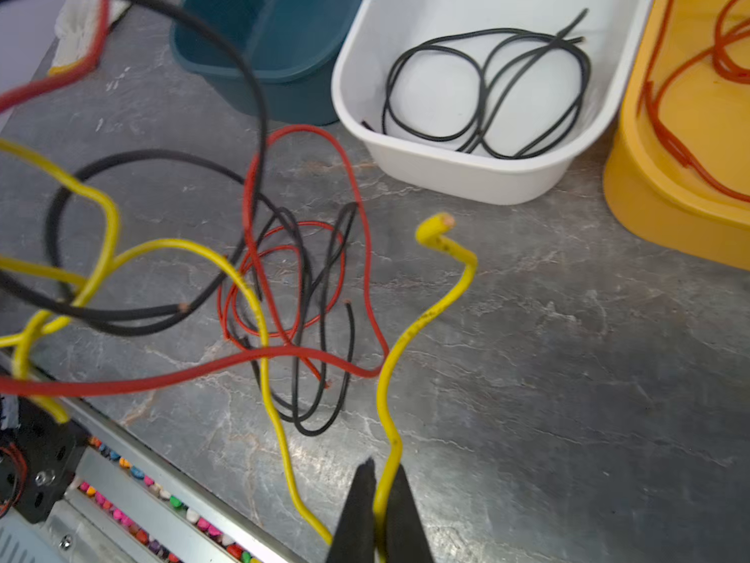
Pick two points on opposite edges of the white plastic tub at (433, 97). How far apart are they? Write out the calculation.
Real span ≈ 15.5 cm
Opposite edges: (333, 102), (619, 102)
Span in pixels = 619 - 333 = 286 px
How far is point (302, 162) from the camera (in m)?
0.290
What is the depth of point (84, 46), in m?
0.401
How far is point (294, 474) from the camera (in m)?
0.230
